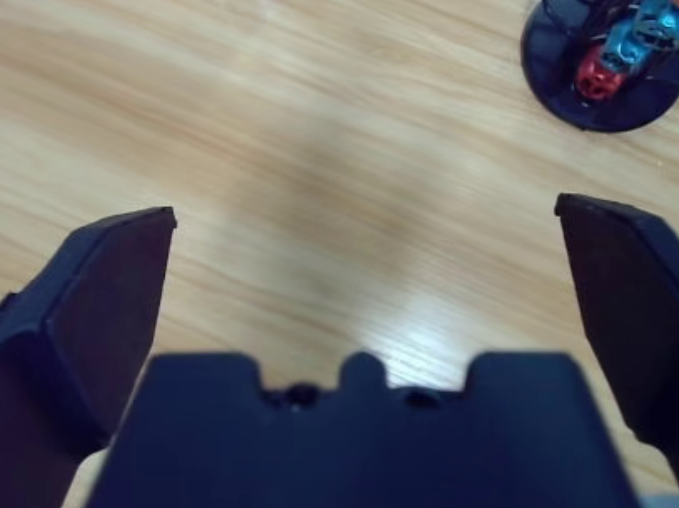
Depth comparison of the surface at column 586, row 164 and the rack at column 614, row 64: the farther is the surface at column 586, row 164.
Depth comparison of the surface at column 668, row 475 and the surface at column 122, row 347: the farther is the surface at column 668, row 475.
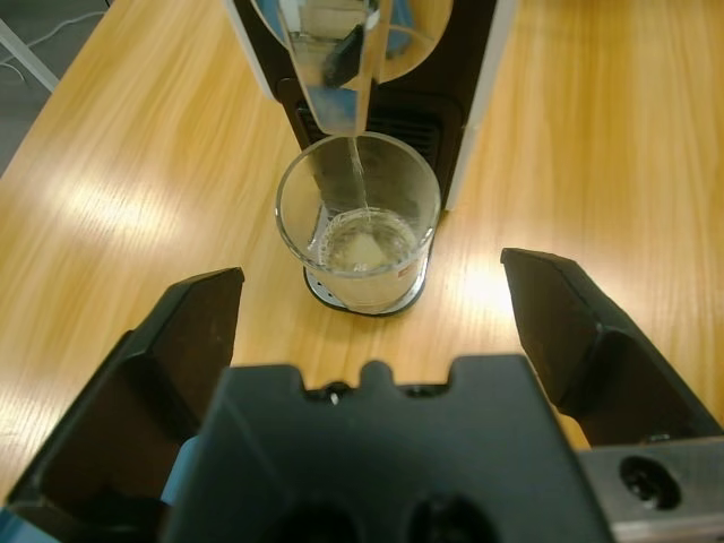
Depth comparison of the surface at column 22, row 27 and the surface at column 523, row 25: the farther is the surface at column 22, row 27.
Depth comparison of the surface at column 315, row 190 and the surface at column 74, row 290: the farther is the surface at column 74, row 290.
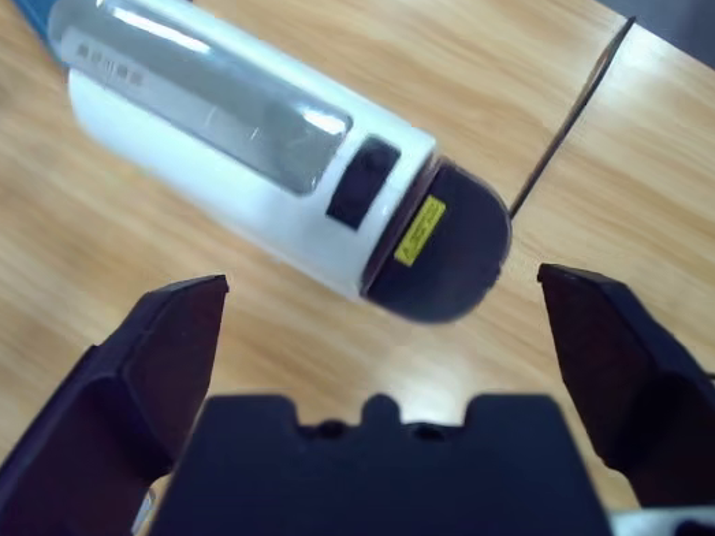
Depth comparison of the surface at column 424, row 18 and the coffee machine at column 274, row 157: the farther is the surface at column 424, row 18.
